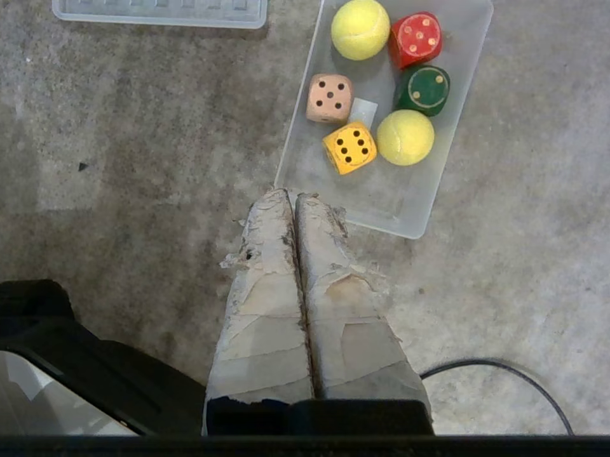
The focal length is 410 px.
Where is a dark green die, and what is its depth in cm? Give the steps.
Pixel: (423, 89)
Endpoints: (398, 85), (448, 94)
Span in the image = sqrt((448 - 398)^2 + (94 - 85)^2) = 51 px
True span ≈ 5.7 cm
Distance from the camera = focal length * true span / span in the image = 410 * 5.7 / 51 = 45.8 cm
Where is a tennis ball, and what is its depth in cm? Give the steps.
Pixel: (361, 23)
Endpoints: (331, 30), (389, 30)
Span in the image = 389 - 331 = 58 px
True span ≈ 6.5 cm
Distance from the camera = focal length * true span / span in the image = 410 * 6.5 / 58 = 45.9 cm
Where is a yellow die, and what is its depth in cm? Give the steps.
Pixel: (349, 145)
Endpoints: (329, 158), (371, 136)
Span in the image = sqrt((371 - 329)^2 + (158 - 136)^2) = 47 px
True span ≈ 5.4 cm
Distance from the camera = focal length * true span / span in the image = 410 * 5.4 / 47 = 47.1 cm
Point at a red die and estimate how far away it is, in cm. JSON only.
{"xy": [415, 42], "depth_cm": 45.6}
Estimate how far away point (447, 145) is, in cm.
44.9
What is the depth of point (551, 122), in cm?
51.2
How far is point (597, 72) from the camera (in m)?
0.501
